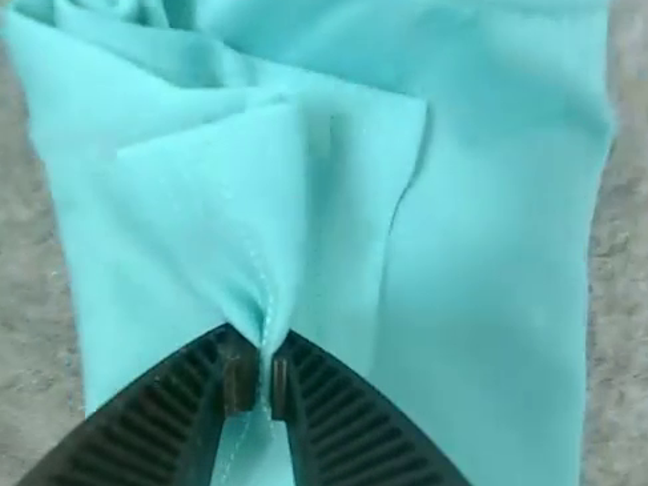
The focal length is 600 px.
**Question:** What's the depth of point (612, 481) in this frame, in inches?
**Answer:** Looks like 7.4 in.

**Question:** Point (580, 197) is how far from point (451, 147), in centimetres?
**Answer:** About 3.4 cm apart.

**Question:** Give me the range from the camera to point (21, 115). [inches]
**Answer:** Around 5.3 in.

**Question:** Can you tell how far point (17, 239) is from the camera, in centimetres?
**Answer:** Point (17, 239) sits about 14.3 cm away.

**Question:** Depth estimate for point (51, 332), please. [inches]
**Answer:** I'd say 5.9 in.

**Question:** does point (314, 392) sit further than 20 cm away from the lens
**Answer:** no

